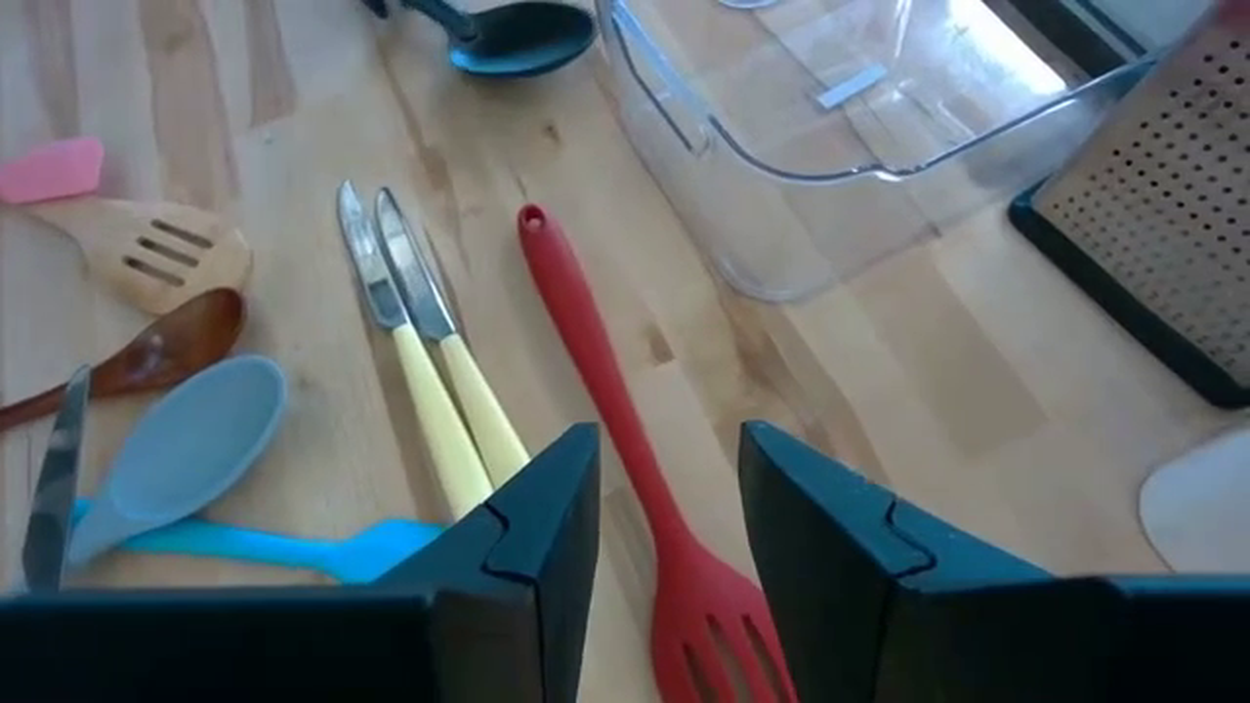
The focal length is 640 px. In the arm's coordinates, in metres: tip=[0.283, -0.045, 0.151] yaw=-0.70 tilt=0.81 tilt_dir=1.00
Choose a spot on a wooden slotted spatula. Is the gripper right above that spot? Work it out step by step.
Wooden slotted spatula: pixel (159, 243)
Going straight down, the gripper lands at: (701, 564)
Gap right in the image ≈ -0.277 m
Gap up in the image ≈ 0.161 m
Image right, in the arm's axes = (cos(yaw), sin(yaw)) = (cos(-0.70), sin(-0.70)) = (0.765, -0.644)
Image up, in the arm's axes = (-sin(yaw), cos(yaw)) = (0.644, 0.765)
Move = gap right * image right + gap up * image up = -0.277 * (0.765, -0.644) + 0.161 * (0.644, 0.765) = (-0.108, 0.302) m
New position = tip + move = (0.283, -0.045) + (-0.108, 0.302) = (0.175, 0.257) m
Distance to move = sqrt((-0.108)^2 + 0.302^2) = 0.321 m
Lined up (within 0.02 m)? 0.321 >= 0.02, so no
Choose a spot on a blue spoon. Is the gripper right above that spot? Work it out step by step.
Blue spoon: pixel (295, 547)
Going straight down, the gripper lands at: (701, 564)
Gap right in the image ≈ -0.169 m
Gap up in the image ≈ 0.007 m
Image right, in the arm's axes = (cos(yaw), sin(yaw)) = (cos(-0.70), sin(-0.70)) = (0.765, -0.644)
Image up, in the arm's axes = (-sin(yaw), cos(yaw)) = (0.644, 0.765)
Move = gap right * image right + gap up * image up = -0.169 * (0.765, -0.644) + 0.007 * (0.644, 0.765) = (-0.125, 0.114) m
New position = tip + move = (0.283, -0.045) + (-0.125, 0.114) = (0.158, 0.069) m
Distance to move = sqrt((-0.125)^2 + 0.114^2) = 0.169 m
Lined up (within 0.02 m)? 0.169 >= 0.02, so no
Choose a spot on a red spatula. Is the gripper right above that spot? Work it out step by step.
Red spatula: pixel (616, 418)
Going straight down, the gripper lands at: (701, 564)
Gap right in the image ≈ -0.035 m
Gap up in the image ≈ 0.061 m
Image right, in the arm's axes = (cos(yaw), sin(yaw)) = (cos(-0.70), sin(-0.70)) = (0.765, -0.644)
Image up, in the arm's axes = (-sin(yaw), cos(yaw)) = (0.644, 0.765)
Move = gap right * image right + gap up * image up = -0.035 * (0.765, -0.644) + 0.061 * (0.644, 0.765) = (0.013, 0.069) m
New position = tip + move = (0.283, -0.045) + (0.013, 0.069) = (0.296, 0.024) m
Distance to move = sqrt(0.013^2 + 0.069^2) = 0.070 m
Lined up (within 0.02 m)? 0.070 >= 0.02, so no
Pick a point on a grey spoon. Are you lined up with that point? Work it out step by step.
Grey spoon: pixel (186, 440)
Going straight down, the gripper lands at: (701, 564)
Gap right in the image ≈ -0.220 m
Gap up in the image ≈ 0.050 m
Image right, in the arm's axes = (cos(yaw), sin(yaw)) = (cos(-0.70), sin(-0.70)) = (0.765, -0.644)
Image up, in the arm's axes = (-sin(yaw), cos(yaw)) = (0.644, 0.765)
Move = gap right * image right + gap up * image up = -0.220 * (0.765, -0.644) + 0.050 * (0.644, 0.765) = (-0.136, 0.180) m
New position = tip + move = (0.283, -0.045) + (-0.136, 0.180) = (0.147, 0.135) m
Distance to move = sqrt((-0.136)^2 + 0.180^2) = 0.226 m
Lined up (within 0.02 m)? 0.226 >= 0.02, so no
